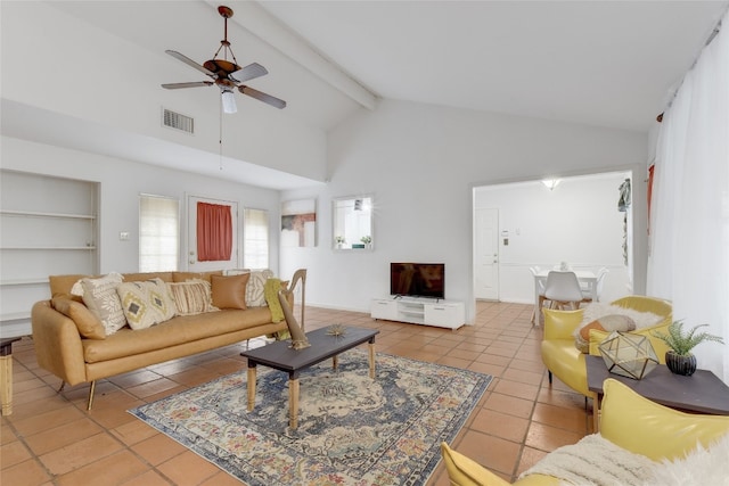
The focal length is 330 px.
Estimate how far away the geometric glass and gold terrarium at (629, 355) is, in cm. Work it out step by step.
Edge pixels: (600, 355), (656, 355)
Actual span ≈ 30.6 cm
Apparent span = 656 - 600 = 56 px
Depth = focal length × actual span / apparent span = 330 × 30.6 / 56 = 180.3 cm
